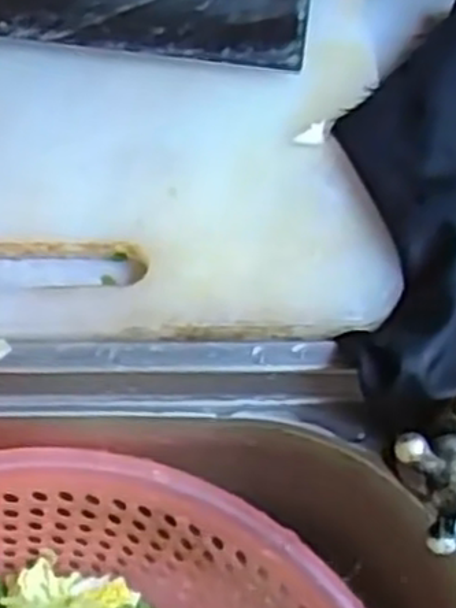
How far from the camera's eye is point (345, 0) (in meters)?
0.509

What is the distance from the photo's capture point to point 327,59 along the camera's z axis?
0.478 metres

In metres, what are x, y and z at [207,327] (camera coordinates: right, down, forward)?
(-0.009, 0.011, 0.408)

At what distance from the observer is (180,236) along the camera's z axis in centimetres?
42.6

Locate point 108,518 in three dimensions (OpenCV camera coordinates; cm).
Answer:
(-5.9, 10.5, 45.5)

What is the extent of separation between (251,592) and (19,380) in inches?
6.31

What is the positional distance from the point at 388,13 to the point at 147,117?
0.512 ft

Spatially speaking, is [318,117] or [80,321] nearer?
[80,321]

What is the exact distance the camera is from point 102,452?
1.433 feet

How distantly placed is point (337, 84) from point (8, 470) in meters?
0.244

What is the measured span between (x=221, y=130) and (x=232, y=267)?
2.96 inches

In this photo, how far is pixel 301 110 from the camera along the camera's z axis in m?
0.458

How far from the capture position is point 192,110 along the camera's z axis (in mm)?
457

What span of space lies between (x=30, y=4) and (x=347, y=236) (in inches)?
8.08

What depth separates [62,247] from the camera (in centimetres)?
43.0

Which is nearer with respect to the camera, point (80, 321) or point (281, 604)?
point (80, 321)

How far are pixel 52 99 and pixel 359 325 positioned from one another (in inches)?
7.49

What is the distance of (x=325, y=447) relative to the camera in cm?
41.3

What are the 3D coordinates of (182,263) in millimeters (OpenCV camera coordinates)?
(-21, -18, 419)

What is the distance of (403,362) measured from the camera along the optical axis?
1.220ft

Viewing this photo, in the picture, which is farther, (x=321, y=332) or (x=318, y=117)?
(x=318, y=117)
